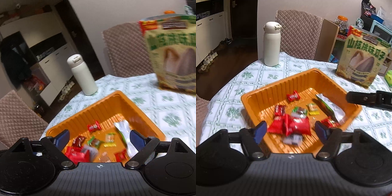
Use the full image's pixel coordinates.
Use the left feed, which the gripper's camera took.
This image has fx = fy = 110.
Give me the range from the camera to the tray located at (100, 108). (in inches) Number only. 13.1
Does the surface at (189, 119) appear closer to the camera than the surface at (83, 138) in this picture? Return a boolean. True
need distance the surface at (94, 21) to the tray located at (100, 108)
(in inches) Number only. 42.9
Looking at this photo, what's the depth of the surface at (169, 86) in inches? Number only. 12.7
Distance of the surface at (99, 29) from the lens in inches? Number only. 41.7
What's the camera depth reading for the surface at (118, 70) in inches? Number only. 42.3
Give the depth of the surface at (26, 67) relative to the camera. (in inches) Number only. 71.6
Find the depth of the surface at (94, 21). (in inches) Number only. 39.7
